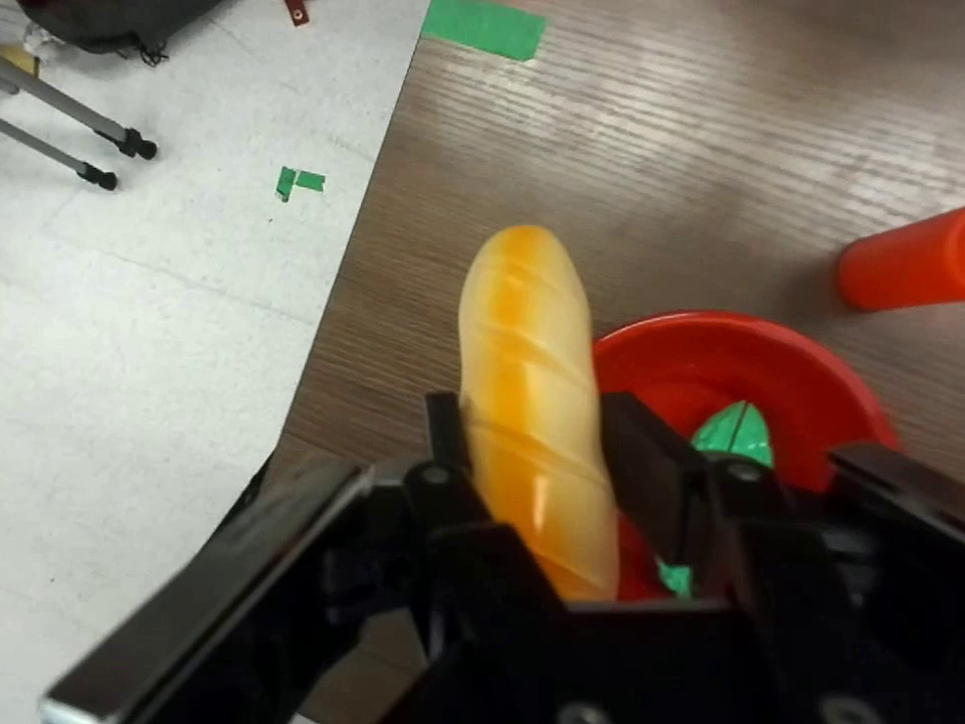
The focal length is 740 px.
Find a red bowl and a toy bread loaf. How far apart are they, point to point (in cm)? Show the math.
Red bowl: at (698, 360), depth ≈ 33.6 cm
Toy bread loaf: at (528, 388), depth ≈ 15.0 cm
Offset in the image plane ≈ 10.7 cm
Depth offset = 33.6 - 15.0 = 18.6 cm
Total distance = √(offset in the image plane² + depth offset²) = √(10.7² + 18.6²) = 21.5 cm
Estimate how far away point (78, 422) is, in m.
1.249
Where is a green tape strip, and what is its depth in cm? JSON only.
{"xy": [488, 31], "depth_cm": 38.0}
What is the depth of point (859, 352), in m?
0.353
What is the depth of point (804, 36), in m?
0.351
